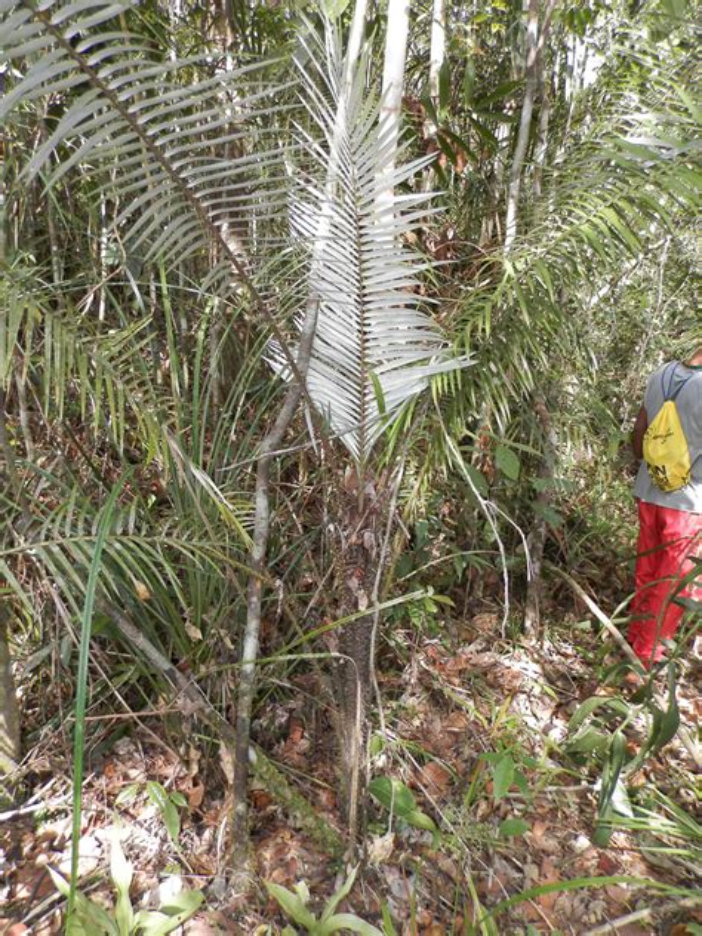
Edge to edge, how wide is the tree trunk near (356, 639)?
0.4 ft

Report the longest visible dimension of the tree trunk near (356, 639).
3.6 ft

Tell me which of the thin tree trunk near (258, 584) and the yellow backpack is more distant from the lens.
The yellow backpack

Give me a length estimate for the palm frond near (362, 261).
3.7 ft

